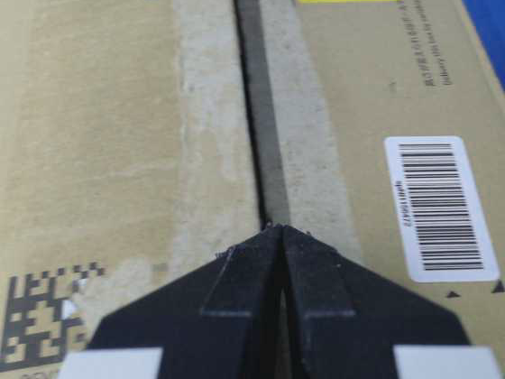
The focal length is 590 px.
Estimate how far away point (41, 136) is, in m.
0.173
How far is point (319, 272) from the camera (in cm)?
10.5
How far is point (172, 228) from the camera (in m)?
0.168
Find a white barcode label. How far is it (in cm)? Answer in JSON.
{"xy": [439, 207], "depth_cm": 16.5}
